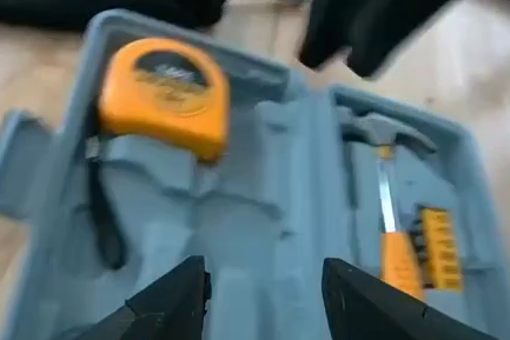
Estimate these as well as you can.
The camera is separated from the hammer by 25 cm.
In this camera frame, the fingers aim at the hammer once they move up.
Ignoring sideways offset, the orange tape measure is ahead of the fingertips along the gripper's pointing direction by 10 cm.
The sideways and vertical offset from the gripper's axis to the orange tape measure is 5 cm left and 4 cm up.
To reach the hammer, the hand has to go right.
